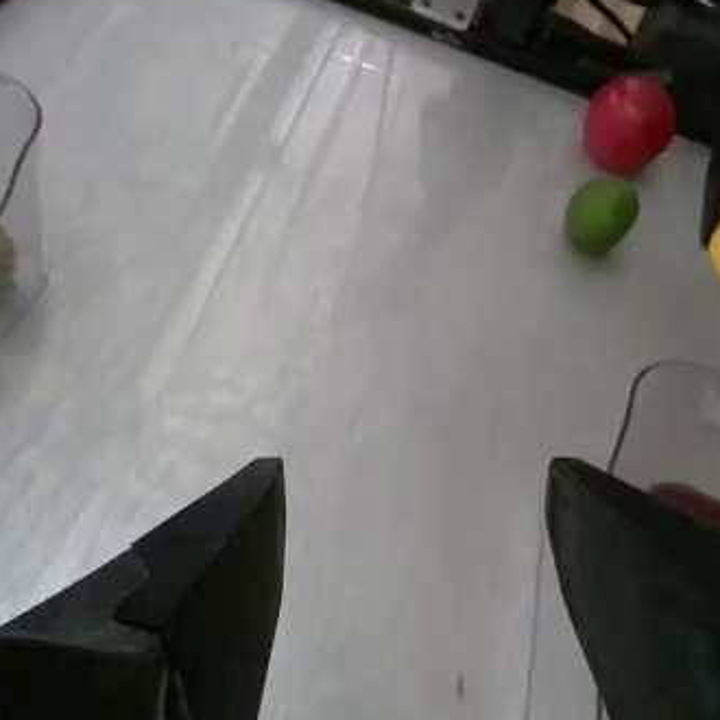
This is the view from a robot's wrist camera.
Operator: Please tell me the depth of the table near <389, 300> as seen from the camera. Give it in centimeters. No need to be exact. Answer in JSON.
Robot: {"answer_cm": 44}
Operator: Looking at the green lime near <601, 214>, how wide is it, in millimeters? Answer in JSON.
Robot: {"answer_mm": 54}
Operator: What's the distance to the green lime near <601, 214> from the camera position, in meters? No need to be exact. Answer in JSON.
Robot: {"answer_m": 0.48}
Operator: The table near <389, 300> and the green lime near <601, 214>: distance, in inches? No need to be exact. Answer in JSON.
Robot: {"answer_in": 6}
